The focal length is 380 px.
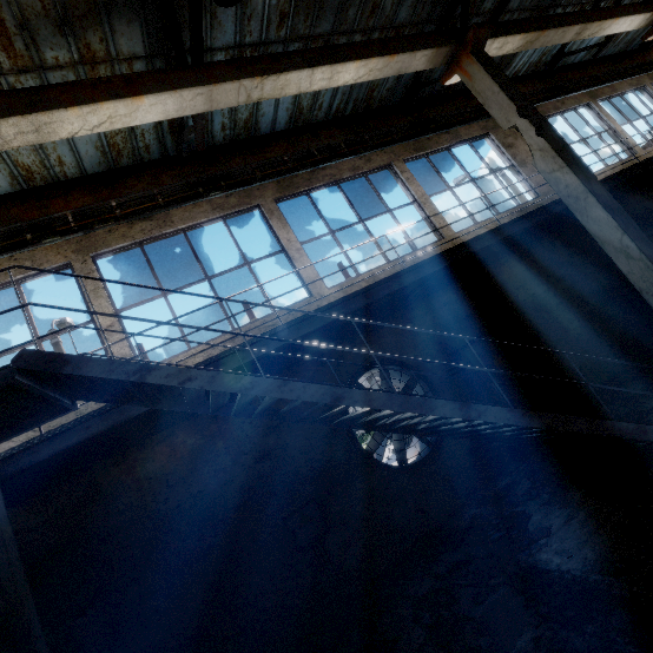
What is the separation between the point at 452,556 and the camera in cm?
553

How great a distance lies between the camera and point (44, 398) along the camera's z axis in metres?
3.06

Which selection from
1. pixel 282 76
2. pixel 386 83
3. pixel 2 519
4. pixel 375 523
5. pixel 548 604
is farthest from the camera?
pixel 386 83

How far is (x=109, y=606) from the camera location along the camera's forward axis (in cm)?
553

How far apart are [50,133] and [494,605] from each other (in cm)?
812

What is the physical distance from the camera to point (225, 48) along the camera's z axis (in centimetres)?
690

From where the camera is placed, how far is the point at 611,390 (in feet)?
29.3

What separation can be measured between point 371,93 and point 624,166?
947 cm

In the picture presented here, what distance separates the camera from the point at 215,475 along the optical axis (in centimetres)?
649

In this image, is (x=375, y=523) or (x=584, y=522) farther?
(x=375, y=523)

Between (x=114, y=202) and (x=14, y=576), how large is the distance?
6653 millimetres

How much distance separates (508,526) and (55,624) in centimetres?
662

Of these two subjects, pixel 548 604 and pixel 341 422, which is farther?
pixel 548 604

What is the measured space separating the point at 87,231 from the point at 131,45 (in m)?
3.44

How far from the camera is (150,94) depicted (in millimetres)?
5106

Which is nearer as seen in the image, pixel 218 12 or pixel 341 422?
pixel 341 422

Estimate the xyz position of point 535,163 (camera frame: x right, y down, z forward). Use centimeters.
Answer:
(414, -326, 756)

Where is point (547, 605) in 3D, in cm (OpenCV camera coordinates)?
(227, 287, 418)

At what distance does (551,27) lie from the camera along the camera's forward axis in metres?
8.96

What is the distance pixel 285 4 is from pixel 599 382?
10.8 metres

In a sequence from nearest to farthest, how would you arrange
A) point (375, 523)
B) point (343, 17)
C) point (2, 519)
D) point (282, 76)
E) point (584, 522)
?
point (2, 519) → point (584, 522) → point (282, 76) → point (375, 523) → point (343, 17)

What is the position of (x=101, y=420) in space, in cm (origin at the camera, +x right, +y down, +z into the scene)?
(-255, 105, 420)

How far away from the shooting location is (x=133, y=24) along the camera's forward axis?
5.73 metres
